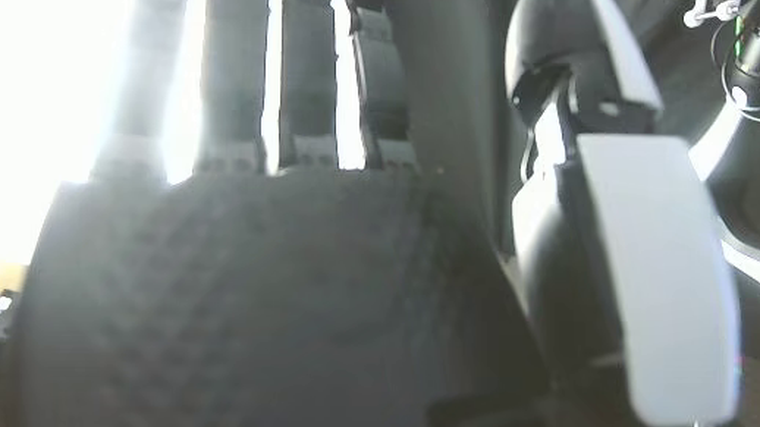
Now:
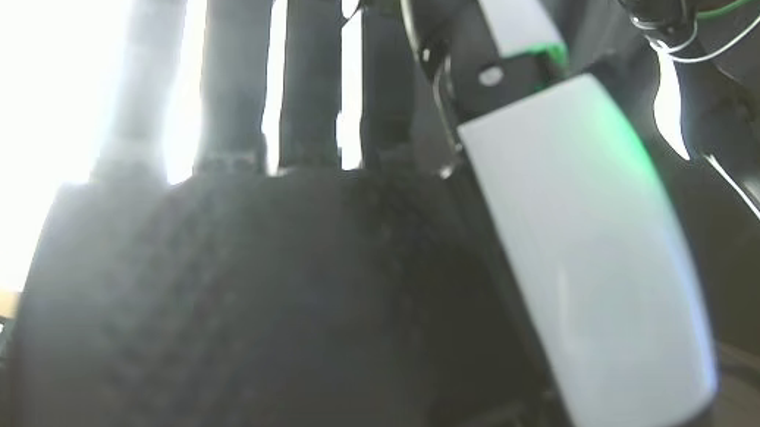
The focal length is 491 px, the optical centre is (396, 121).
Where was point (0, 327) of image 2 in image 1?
[8, 302]
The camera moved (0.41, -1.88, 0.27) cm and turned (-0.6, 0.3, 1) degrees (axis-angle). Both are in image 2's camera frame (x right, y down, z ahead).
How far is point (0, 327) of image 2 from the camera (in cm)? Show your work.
In image 1: (8, 302)
Lens distortion: too large to triangulate
Depth ≈ 37.5 cm
